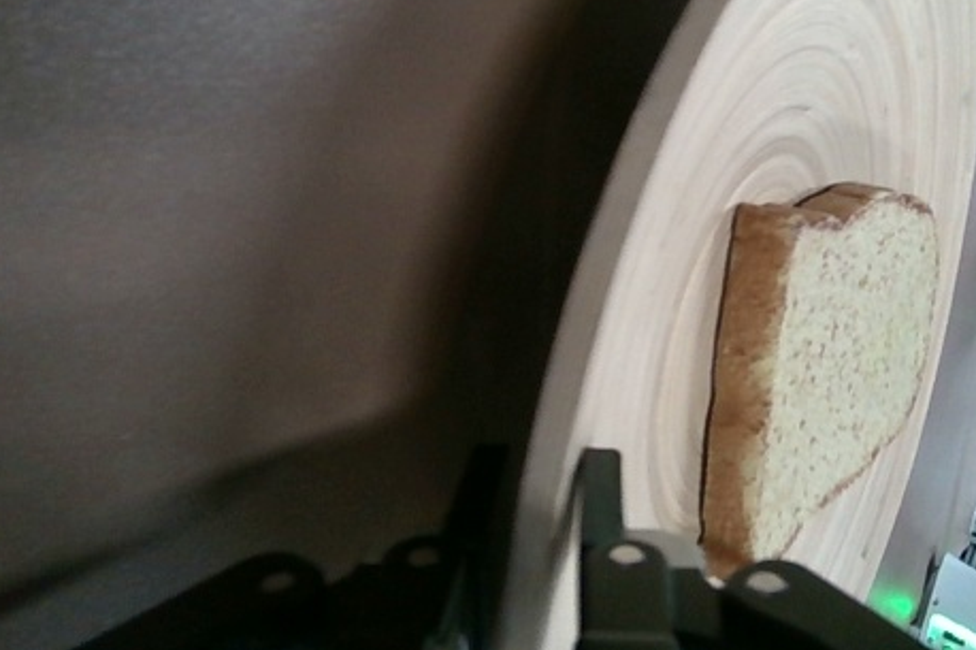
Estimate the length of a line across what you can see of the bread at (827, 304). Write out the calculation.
Actual size ≈ 11.9 cm
Edge pixels: (802, 530), (842, 183)
Size in pixels = √((842 − 802)² + (530 − 183)²) = 349 px
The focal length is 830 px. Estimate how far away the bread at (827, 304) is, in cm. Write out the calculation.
Distance = focal length × actual size ÷ size in pixels = 830 × 11.9 ÷ 349 = 28.3 cm
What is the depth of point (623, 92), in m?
0.202
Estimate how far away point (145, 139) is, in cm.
10.5
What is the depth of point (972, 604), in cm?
113.3
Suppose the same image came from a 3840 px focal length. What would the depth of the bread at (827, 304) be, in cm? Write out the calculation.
Distance = focal length × actual size ÷ size in pixels = 3840 × 11.9 ÷ 349 = 130.9 cm
